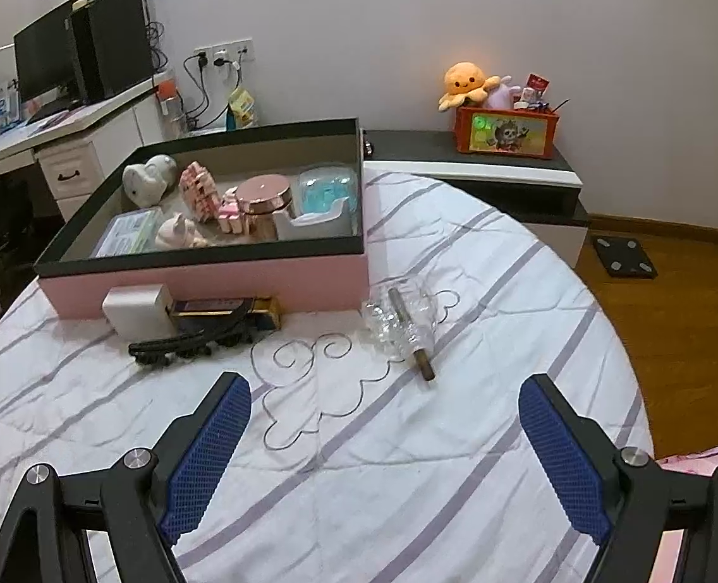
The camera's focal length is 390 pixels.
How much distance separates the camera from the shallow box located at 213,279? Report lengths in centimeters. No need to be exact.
25 centimeters.

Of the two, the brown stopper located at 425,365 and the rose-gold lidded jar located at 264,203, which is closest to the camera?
The brown stopper.

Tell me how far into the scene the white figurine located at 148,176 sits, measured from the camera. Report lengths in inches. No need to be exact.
14 inches.

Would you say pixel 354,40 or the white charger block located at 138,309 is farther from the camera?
Pixel 354,40.

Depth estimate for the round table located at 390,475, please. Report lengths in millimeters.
179 millimeters.

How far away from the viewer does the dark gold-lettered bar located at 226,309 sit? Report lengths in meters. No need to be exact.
0.25 meters.

